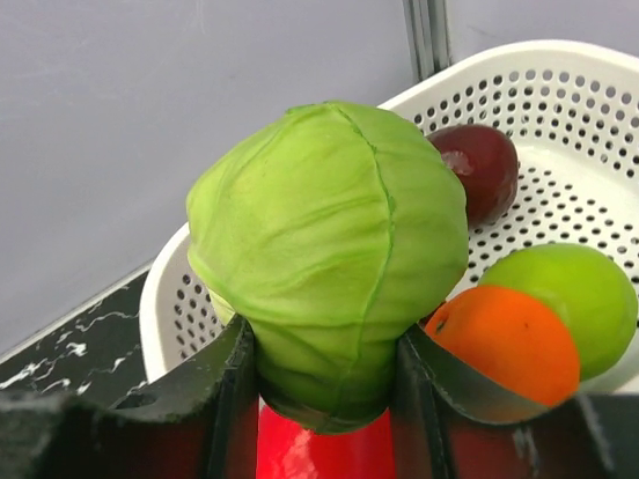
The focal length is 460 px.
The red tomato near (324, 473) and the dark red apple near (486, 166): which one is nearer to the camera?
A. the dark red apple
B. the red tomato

B

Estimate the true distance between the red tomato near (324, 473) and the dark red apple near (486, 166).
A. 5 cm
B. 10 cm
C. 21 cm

C

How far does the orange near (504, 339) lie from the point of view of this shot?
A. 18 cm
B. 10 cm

A

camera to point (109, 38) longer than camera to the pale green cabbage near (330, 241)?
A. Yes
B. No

A

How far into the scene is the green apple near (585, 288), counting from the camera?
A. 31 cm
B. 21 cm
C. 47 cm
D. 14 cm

B

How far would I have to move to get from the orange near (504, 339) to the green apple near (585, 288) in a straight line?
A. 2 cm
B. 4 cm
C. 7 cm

C

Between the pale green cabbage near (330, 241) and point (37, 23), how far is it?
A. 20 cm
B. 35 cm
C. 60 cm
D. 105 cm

B

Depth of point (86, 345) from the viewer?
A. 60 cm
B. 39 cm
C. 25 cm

B

